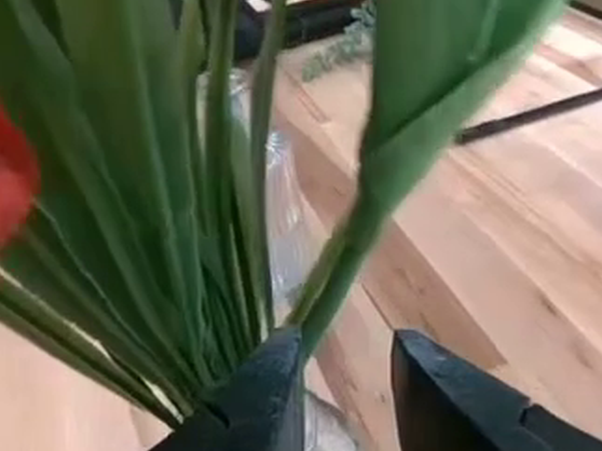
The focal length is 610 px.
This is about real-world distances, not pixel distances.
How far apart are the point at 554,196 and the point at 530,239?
0.05 m

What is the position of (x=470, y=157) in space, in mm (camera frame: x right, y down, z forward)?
(125, -50, 446)

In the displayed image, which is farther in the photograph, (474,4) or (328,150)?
(328,150)

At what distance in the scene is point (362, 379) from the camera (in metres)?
0.30

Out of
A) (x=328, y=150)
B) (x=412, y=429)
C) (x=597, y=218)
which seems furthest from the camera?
(x=328, y=150)

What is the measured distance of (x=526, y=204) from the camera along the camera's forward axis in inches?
15.56

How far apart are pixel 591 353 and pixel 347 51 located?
41.4 centimetres

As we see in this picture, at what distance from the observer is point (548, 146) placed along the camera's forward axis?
0.44 meters

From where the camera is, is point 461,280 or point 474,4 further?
point 461,280

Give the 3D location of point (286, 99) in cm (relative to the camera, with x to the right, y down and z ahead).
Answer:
(-1.4, -11.5, 55.5)

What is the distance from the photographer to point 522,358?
30.1 cm

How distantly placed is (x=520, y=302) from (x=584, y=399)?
66mm

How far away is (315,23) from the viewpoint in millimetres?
653

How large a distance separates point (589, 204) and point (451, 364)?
1.125 feet

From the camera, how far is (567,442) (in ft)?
0.21

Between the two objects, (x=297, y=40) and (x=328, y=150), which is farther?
(x=297, y=40)

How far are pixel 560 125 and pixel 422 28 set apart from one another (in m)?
0.41

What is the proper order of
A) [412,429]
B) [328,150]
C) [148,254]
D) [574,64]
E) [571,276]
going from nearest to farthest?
[412,429], [148,254], [571,276], [328,150], [574,64]

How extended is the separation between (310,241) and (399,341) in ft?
0.97

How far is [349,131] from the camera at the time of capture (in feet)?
1.63

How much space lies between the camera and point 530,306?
326 mm

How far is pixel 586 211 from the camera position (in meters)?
0.38

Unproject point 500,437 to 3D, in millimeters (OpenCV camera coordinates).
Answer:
(22, 23, 65)
